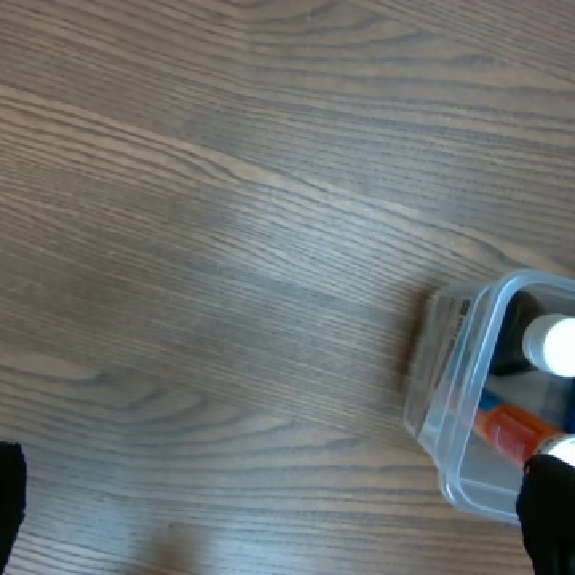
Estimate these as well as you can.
how much further forward from the jaw tips to the container located at (448, 377)
No need to be exact. Answer: 17 cm
Please estimate how far the bottle cap located at (561, 336) lies ahead of the gripper tips along its pointing axis. No need to be exact. Answer: 15 cm
Side of the container located at (448, 377) with respect to the end effector: left or right? Answer: right
